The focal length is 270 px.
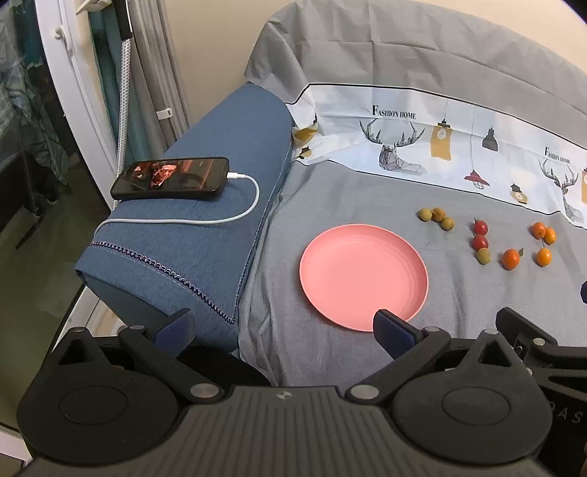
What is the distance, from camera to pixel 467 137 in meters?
0.613

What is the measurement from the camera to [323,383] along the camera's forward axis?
31.6 centimetres

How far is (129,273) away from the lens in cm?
24.5

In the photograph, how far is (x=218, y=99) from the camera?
94.0 centimetres

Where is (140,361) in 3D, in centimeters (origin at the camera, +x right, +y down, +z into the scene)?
(-4.5, 3.6, 7.1)

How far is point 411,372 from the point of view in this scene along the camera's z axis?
66 mm

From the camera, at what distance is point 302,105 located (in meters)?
0.617

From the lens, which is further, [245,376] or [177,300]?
[245,376]

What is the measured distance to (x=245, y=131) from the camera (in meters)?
0.470

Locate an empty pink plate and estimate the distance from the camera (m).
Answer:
(363, 271), 0.417 m

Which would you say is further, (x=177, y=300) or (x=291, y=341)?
(x=291, y=341)

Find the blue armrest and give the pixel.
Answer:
(191, 235)

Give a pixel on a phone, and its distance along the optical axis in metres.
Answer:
(170, 179), 0.329 metres

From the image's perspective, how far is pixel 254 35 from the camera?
28.44 inches

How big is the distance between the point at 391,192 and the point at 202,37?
0.857m

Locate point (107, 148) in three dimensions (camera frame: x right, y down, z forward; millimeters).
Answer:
(-702, -380, 856)

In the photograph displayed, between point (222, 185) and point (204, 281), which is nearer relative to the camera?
point (204, 281)

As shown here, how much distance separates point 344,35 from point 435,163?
41.6 centimetres

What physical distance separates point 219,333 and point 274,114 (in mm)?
480

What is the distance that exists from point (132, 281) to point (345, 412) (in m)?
0.253

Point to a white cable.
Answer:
(215, 222)
